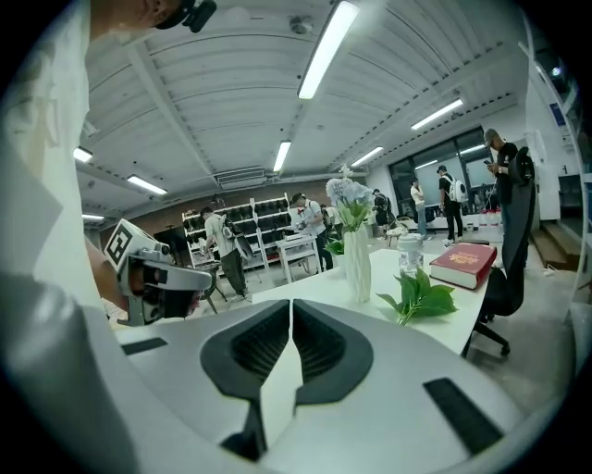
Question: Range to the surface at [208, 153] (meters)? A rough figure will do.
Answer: Around 2.5 metres

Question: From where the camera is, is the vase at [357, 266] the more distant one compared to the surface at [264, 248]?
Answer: No

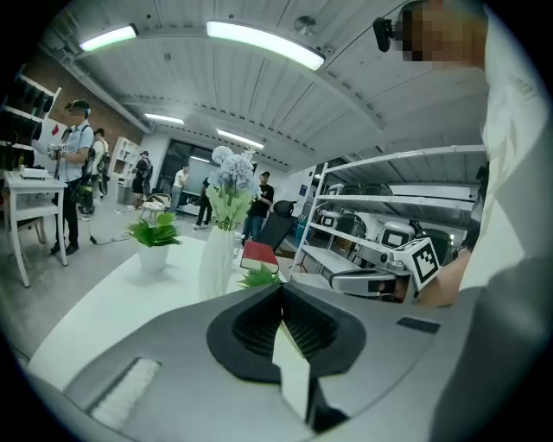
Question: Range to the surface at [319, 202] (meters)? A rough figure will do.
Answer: Around 2.1 metres

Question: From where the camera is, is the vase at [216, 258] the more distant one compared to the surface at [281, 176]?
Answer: No

